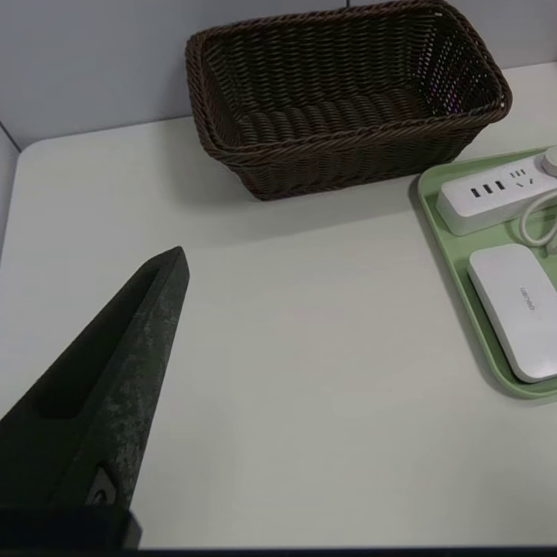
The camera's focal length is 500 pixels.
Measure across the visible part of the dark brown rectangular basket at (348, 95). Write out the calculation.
Actual size ≈ 29.6 cm
Edge pixels: (195, 120), (499, 71)
Size in pixels = √((499 - 195)² + (120 - 71)²) = 308 px
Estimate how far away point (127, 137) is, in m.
0.593
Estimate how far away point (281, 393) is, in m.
0.414
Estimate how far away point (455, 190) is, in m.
0.492
